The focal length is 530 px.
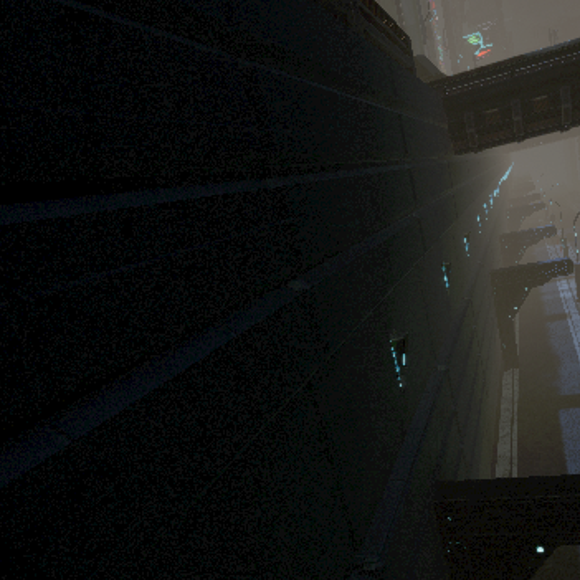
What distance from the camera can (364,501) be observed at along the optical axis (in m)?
5.81

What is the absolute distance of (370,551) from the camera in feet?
18.4

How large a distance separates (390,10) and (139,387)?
1483 inches

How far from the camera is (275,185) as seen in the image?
16.0 feet

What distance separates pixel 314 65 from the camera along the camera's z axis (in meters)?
6.24

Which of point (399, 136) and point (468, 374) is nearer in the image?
point (399, 136)

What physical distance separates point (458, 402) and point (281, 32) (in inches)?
336

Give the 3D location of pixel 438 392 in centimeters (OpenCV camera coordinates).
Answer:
(286, 195, 961)

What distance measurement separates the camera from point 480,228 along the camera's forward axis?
24.6 m

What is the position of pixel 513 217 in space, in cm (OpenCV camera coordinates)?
(2186, -700, 5025)

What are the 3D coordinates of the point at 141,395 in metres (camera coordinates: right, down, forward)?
(-0.74, 0.56, 2.82)

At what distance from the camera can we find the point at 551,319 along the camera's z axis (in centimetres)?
3002

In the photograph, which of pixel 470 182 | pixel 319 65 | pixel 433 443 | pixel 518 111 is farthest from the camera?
pixel 470 182

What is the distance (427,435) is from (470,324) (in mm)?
7592

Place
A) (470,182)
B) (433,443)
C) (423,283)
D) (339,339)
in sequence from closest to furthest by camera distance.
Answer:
(339,339)
(433,443)
(423,283)
(470,182)

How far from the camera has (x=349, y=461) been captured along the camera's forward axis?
5620mm

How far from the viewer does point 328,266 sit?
18.6ft

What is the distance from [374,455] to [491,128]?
12.7m

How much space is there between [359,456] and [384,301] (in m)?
2.73

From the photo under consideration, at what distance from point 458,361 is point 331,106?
7.65 m

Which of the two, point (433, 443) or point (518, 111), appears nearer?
point (433, 443)

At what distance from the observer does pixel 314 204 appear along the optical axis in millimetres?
5450
